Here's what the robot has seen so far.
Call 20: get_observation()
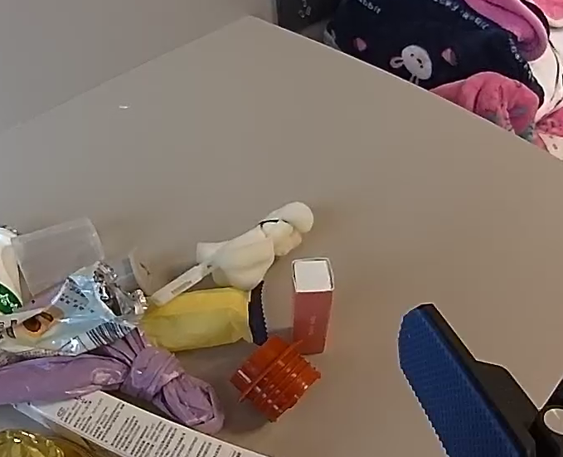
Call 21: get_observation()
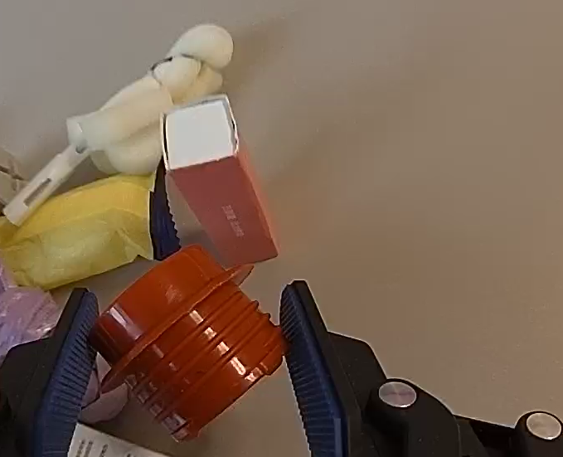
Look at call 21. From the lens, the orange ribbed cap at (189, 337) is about 10.5 cm away.
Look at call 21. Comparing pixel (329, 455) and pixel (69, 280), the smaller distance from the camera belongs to pixel (329, 455).
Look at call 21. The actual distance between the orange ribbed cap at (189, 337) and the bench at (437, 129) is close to 12.5 cm.
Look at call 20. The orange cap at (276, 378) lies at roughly 24.0 cm from the camera.
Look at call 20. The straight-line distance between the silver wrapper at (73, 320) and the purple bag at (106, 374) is 3.7 cm.
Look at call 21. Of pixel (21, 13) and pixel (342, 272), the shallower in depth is pixel (342, 272).
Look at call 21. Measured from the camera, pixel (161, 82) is 18.0 cm away.
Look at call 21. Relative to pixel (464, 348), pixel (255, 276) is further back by 2.5 cm.
